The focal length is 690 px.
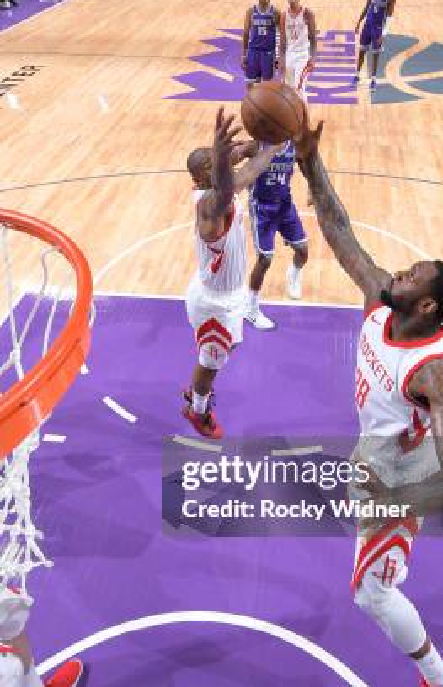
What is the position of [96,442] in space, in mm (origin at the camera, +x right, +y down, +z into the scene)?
(-758, 599, 4293)

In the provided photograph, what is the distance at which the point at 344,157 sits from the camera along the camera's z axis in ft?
26.2

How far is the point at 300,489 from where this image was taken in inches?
157

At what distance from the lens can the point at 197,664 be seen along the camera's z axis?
3.18 meters

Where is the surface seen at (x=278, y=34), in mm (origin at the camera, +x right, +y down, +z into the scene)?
(691, -3731, 8180)

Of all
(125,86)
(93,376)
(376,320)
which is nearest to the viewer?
(376,320)

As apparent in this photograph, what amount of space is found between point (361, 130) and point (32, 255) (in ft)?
15.5

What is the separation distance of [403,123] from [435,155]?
116 centimetres

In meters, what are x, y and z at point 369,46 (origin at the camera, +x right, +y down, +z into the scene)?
(2.15, -4.31, 9.78)

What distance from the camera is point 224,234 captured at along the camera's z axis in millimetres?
3636

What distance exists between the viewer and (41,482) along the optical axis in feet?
13.3

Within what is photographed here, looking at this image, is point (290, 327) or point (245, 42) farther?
point (245, 42)

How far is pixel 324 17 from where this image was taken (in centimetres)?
1421

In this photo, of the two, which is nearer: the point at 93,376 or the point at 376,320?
the point at 376,320

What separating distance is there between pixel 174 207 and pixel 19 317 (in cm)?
218

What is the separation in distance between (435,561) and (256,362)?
72.1 inches

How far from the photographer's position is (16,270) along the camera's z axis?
19.7ft

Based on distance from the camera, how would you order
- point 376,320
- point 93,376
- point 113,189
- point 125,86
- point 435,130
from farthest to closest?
point 125,86 → point 435,130 → point 113,189 → point 93,376 → point 376,320

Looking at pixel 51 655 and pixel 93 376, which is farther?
pixel 93 376

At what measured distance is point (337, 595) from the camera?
3.41 metres

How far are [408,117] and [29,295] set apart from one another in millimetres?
5965

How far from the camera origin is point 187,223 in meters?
6.69

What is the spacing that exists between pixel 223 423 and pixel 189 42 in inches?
405
